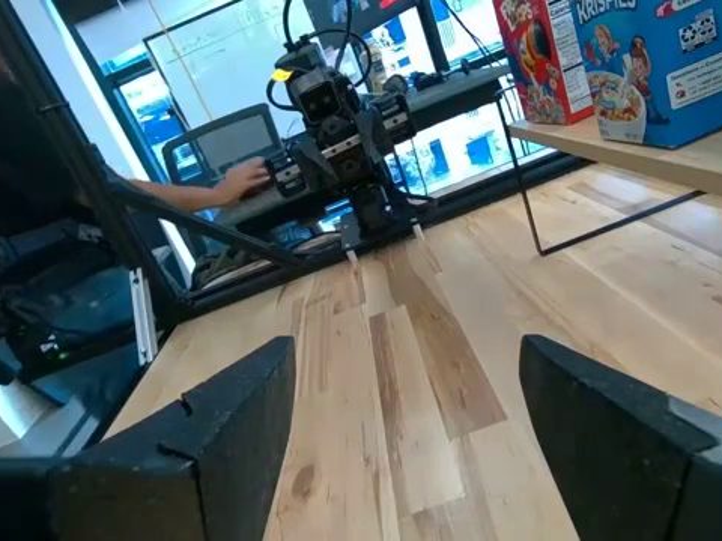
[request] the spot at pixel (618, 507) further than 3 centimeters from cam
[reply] Yep
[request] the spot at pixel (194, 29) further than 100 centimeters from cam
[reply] Yep
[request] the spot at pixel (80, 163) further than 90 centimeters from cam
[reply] Nope
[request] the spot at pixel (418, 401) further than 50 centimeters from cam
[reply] Nope
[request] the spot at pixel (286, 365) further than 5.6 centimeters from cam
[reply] Yep
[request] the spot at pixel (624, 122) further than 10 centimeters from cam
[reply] Yep
